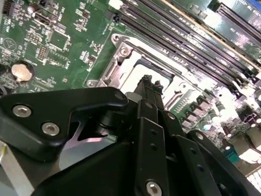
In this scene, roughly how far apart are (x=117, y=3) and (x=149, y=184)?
0.14 meters

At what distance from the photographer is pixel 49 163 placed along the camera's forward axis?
0.07 metres

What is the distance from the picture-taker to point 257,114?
0.730 feet

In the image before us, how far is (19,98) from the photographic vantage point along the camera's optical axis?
0.08 m

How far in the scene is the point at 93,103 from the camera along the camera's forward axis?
97 mm

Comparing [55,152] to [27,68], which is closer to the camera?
[55,152]

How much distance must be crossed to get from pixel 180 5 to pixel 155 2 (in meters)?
0.02

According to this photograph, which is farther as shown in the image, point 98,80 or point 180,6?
point 98,80

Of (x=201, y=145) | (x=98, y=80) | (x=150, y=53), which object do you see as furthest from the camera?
(x=98, y=80)

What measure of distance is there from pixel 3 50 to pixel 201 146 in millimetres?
200

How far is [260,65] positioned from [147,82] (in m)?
0.12

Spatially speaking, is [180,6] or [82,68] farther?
[82,68]

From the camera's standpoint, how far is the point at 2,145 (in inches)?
2.84

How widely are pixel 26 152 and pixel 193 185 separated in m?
0.06

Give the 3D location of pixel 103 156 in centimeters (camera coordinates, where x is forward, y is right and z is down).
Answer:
(7.6, -1.0, 2.2)

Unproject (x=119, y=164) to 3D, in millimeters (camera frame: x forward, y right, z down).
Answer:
(75, -4, 25)

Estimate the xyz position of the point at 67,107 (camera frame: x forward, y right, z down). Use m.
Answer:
(0.086, -0.027, 0.004)

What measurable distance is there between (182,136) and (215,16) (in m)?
0.12

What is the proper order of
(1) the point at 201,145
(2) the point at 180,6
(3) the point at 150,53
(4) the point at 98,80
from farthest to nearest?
(4) the point at 98,80 → (3) the point at 150,53 → (2) the point at 180,6 → (1) the point at 201,145

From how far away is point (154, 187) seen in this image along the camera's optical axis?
6.3cm

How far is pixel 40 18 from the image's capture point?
0.546ft

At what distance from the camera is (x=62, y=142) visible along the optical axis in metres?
0.07

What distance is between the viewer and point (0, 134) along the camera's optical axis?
0.231ft
